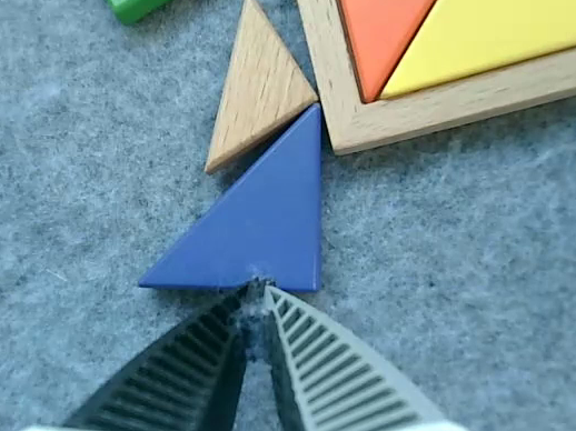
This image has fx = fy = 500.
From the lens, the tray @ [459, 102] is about 4.6 inches away.
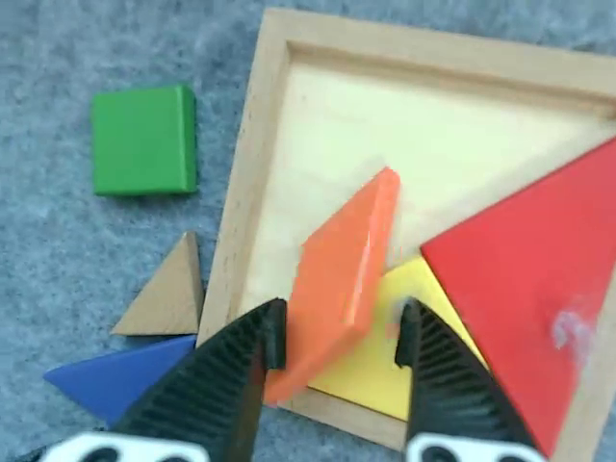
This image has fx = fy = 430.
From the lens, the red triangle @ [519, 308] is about 4.6 inches away.
